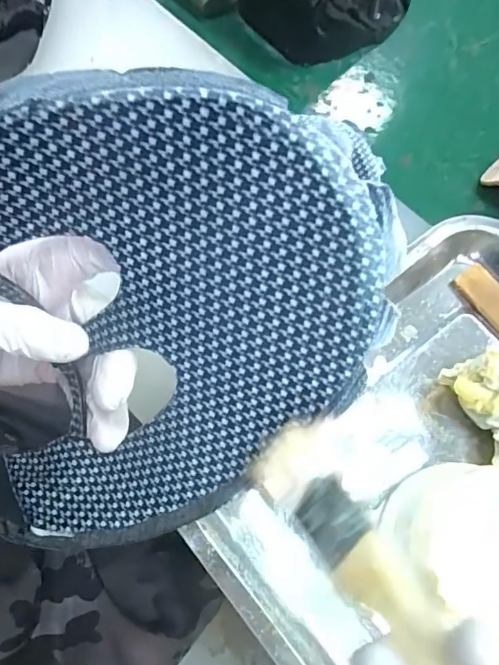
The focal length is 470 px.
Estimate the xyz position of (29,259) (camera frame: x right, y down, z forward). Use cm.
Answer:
(-9.4, -3.0, 20.0)

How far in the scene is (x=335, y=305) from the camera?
171 millimetres

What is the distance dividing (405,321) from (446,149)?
198 mm

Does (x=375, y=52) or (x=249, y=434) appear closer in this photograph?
(x=249, y=434)

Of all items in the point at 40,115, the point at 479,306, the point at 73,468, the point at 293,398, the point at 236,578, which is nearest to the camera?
the point at 40,115

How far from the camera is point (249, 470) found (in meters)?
0.186

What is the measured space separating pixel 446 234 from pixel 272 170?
0.724 ft

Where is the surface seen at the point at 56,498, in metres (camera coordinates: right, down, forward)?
(-0.087, 0.075, 0.198)

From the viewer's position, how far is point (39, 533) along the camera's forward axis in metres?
0.179

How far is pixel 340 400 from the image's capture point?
178 millimetres

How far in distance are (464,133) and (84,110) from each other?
399mm

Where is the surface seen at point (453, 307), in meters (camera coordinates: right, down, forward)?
(0.135, -0.013, 0.342)

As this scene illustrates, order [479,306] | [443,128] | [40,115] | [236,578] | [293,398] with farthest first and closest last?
[443,128]
[479,306]
[236,578]
[293,398]
[40,115]

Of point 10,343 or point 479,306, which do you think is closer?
point 10,343

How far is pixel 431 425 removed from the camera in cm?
30.6

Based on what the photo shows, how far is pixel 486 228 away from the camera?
13.56 inches

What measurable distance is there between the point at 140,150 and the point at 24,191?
0.146 ft

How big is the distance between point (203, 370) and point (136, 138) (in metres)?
0.082

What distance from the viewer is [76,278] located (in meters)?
0.203

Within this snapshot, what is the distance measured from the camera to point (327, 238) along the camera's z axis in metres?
0.166

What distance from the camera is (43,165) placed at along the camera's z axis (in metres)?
0.162

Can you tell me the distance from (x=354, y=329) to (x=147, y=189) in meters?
0.085

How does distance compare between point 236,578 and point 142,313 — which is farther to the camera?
point 236,578
